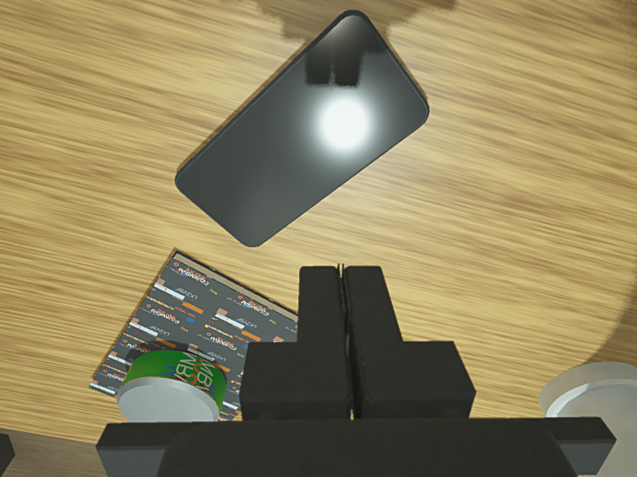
camera range to pixel (364, 81)	8 inches
the can at pixel (172, 388) depth value	12 inches
Euclidean distance pixel (298, 268) to pixel (87, 417)	12 inches
spatial distance the can at pixel (172, 388) to the phone at pixel (305, 132)	9 inches
the phone at pixel (305, 132) depth estimate	9 inches
measured depth of the book at pixel (198, 326)	12 inches
distance camera to pixel (356, 136)	9 inches
depth of pixel (45, 184)	10 inches
